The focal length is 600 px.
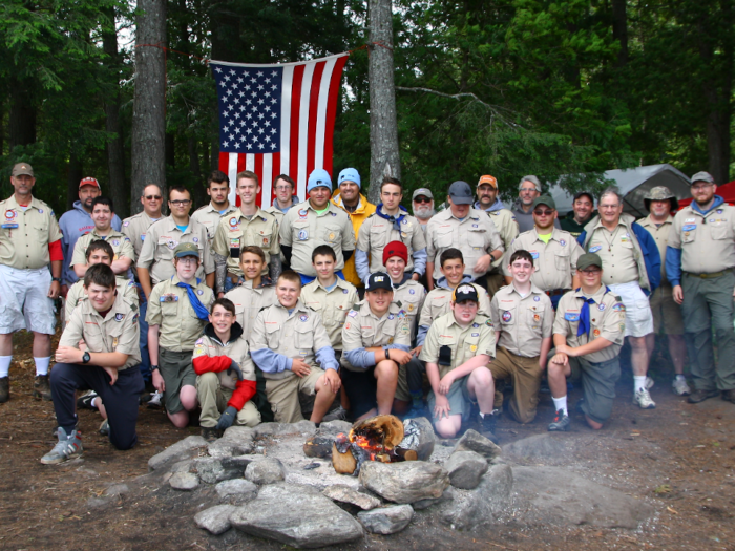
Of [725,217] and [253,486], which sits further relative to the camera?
[725,217]

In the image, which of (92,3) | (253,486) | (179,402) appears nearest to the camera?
(253,486)

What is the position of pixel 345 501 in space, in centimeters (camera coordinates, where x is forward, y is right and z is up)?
(333, -12, -126)

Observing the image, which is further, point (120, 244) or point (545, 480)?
point (120, 244)

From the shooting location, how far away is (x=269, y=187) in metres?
7.67

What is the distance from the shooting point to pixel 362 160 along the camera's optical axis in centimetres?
968

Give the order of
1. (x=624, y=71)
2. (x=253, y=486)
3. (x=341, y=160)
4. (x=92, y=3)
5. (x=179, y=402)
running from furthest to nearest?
(x=624, y=71), (x=341, y=160), (x=92, y=3), (x=179, y=402), (x=253, y=486)

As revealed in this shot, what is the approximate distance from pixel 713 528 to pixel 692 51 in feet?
43.8

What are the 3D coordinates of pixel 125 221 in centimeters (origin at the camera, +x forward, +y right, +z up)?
(594, -241, 53)

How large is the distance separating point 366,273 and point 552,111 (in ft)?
13.9

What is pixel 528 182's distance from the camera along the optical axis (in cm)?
644

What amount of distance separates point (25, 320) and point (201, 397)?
7.29 feet

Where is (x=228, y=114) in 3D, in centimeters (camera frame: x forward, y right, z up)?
(758, -177, 204)

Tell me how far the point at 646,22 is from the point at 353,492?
63.7 feet

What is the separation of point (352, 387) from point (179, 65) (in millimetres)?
10037

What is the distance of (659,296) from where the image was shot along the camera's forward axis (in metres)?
6.15

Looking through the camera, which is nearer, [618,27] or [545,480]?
[545,480]

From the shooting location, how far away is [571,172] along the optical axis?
7594 millimetres

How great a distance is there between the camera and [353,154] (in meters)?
9.59

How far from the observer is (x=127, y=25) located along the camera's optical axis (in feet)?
30.9

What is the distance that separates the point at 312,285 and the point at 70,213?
270 cm

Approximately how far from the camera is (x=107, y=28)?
21.9ft

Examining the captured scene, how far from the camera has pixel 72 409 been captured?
4.33 metres
